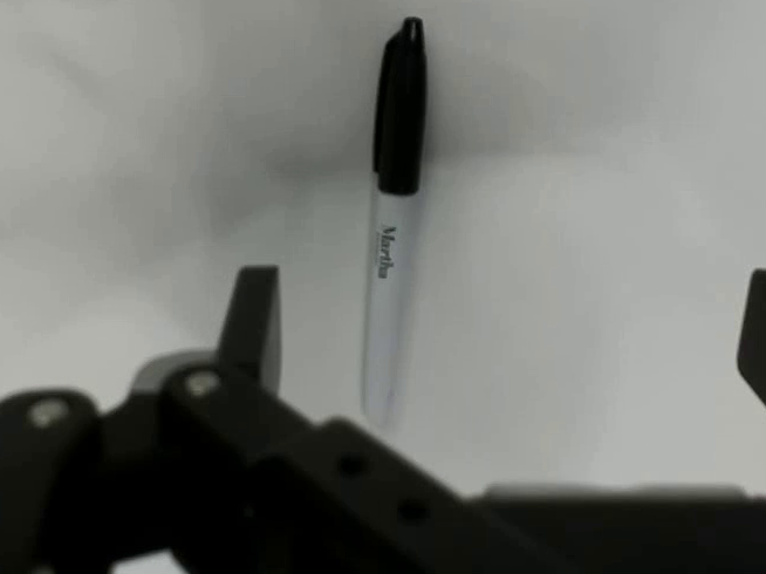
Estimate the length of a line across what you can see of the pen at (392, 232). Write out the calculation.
True span: about 14.2 cm
Edge pixels: (381, 426), (405, 20)
Span in pixels = sqrt((405 - 381)^2 + (426 - 20)^2) = 407 px
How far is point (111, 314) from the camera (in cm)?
30.3
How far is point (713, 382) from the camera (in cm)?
29.5
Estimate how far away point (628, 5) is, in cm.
26.0
